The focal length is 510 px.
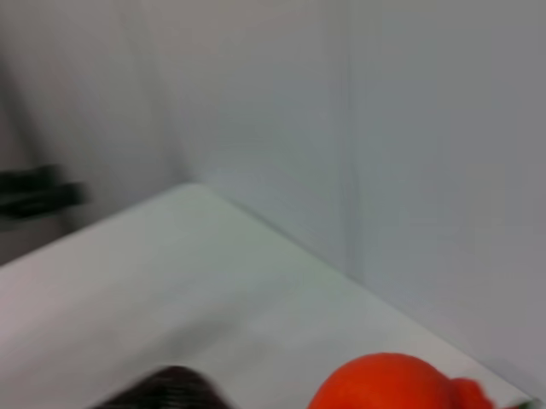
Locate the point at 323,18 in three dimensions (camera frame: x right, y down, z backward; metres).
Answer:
(0.036, -0.151, -0.418)

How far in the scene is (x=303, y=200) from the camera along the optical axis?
22.53 inches

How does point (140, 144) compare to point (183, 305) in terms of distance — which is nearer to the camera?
point (183, 305)

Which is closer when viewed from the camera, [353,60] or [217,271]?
[353,60]

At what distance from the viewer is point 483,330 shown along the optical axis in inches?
17.36

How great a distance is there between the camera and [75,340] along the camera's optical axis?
565 mm

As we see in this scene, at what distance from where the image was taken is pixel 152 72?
70.7 cm

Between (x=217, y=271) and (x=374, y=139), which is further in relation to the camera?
(x=217, y=271)

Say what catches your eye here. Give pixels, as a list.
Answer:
- orange (388, 384)
- basket (166, 386)

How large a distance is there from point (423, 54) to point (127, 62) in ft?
1.702

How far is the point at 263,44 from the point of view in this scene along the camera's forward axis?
1.622 ft

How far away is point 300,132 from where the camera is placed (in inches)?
20.27

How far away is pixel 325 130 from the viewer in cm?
48.3

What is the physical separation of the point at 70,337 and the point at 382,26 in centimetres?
45.1

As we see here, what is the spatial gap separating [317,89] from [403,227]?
0.146 m

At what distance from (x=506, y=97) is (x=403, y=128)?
91 millimetres

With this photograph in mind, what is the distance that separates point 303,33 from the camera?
445 millimetres

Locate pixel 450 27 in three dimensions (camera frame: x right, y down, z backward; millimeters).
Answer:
(110, -114, -334)
